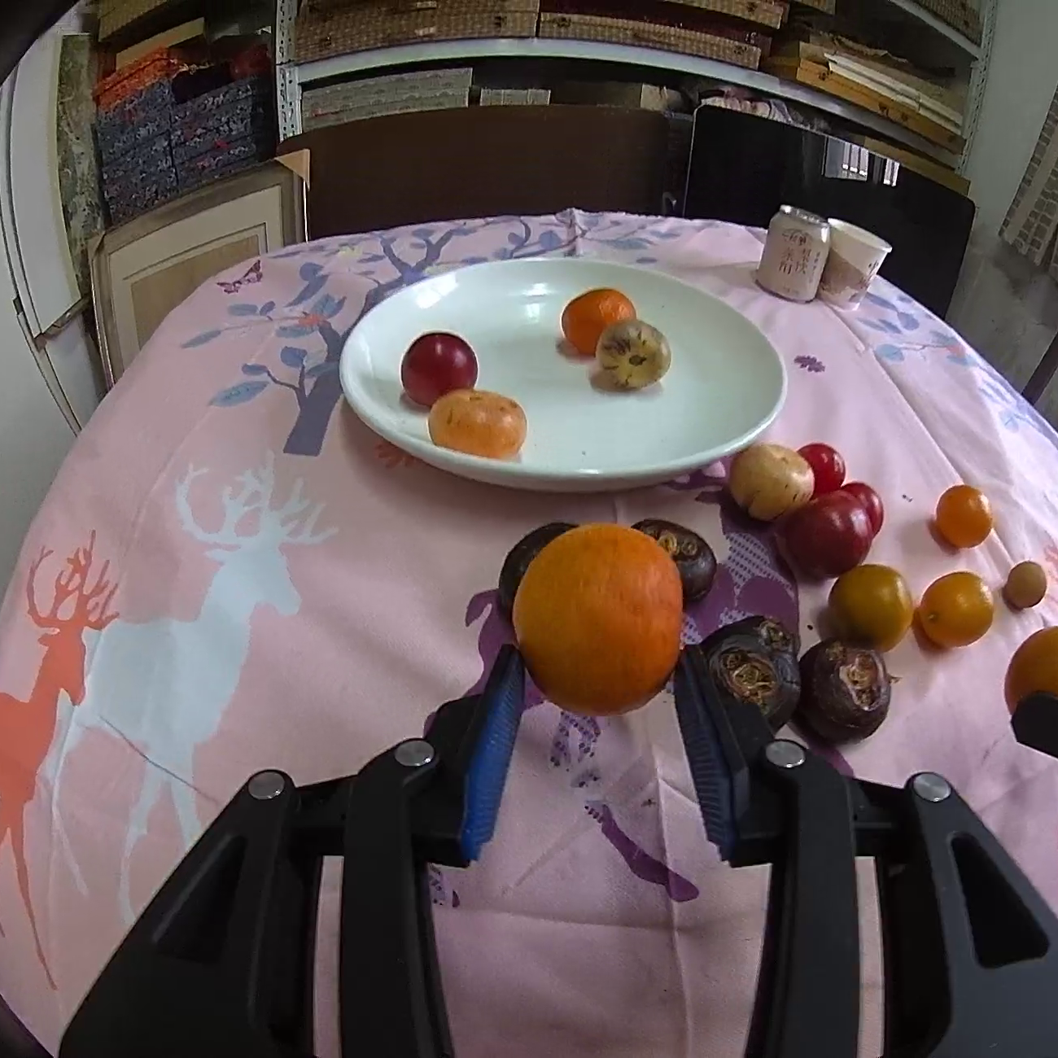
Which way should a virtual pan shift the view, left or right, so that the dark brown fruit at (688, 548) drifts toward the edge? Left.
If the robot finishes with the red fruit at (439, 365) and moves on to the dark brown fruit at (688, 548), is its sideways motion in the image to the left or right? Right.
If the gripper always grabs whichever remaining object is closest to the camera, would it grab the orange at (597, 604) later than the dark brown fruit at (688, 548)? No.
